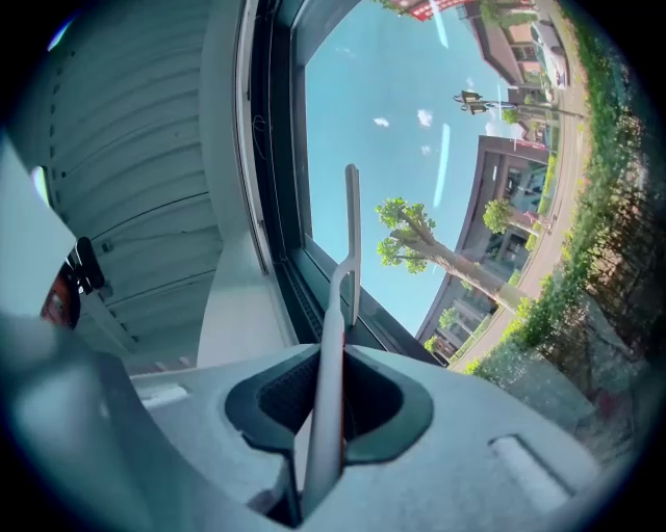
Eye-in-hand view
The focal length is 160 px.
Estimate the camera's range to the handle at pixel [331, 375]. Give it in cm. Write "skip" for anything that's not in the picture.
8.5 cm
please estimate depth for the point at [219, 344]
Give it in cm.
28.4 cm
